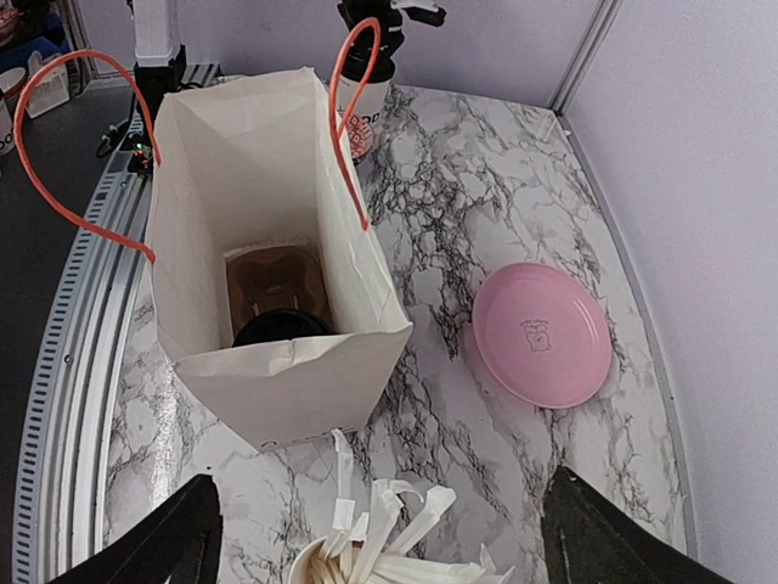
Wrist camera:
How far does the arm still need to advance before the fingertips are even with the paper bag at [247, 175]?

27.3 centimetres

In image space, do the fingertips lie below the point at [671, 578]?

no

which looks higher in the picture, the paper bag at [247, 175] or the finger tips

the paper bag at [247, 175]

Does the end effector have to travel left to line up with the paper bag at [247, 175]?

yes

